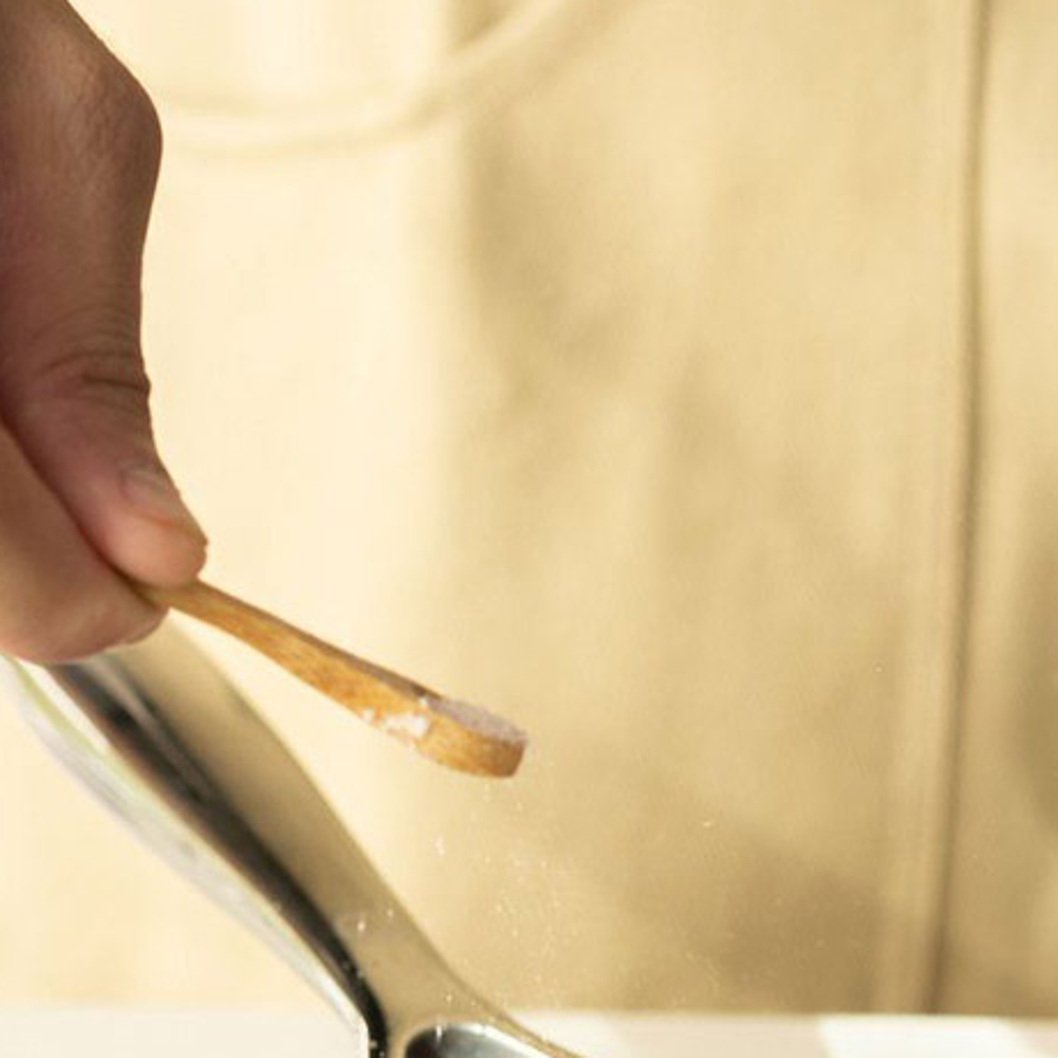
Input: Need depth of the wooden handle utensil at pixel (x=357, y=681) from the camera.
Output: About 62.4 cm
